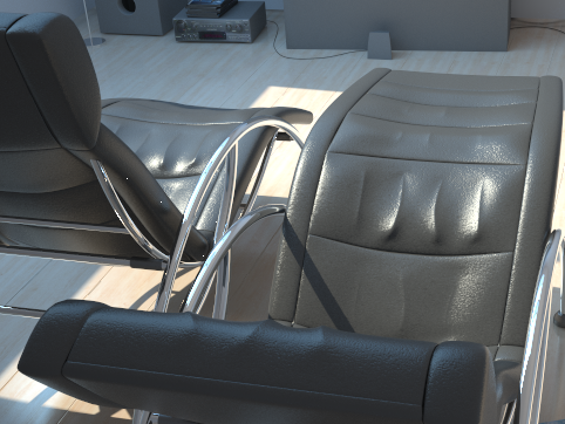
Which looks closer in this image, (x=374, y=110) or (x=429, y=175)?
(x=429, y=175)

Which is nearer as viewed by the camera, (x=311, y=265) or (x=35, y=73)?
(x=35, y=73)

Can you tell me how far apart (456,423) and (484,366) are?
0.34 feet

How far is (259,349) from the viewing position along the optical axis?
1.59 meters

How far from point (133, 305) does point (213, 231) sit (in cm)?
58

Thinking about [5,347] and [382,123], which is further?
[5,347]

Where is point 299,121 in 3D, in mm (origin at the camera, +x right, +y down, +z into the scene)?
(64, -330, 3825)

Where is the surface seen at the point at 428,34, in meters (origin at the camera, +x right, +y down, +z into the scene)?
(0.79, -0.95, 5.59)

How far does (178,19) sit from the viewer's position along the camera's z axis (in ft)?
19.6

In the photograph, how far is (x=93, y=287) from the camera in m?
3.67

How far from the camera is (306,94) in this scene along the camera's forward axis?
5.19 m

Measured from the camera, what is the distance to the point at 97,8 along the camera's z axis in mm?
6231

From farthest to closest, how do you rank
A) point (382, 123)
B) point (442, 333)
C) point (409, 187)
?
point (382, 123) → point (409, 187) → point (442, 333)

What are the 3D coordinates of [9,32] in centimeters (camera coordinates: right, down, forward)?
(-54, -36, 214)

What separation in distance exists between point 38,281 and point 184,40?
8.58 feet

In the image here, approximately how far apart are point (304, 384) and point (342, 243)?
125 cm

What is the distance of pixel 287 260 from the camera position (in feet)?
9.06

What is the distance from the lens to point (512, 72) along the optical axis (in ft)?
17.2

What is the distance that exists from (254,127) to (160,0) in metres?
3.12

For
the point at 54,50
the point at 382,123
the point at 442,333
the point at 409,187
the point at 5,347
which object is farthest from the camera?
the point at 5,347

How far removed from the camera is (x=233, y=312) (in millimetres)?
3451

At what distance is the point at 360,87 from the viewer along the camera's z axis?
3.21 metres

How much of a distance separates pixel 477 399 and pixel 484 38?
4.32m
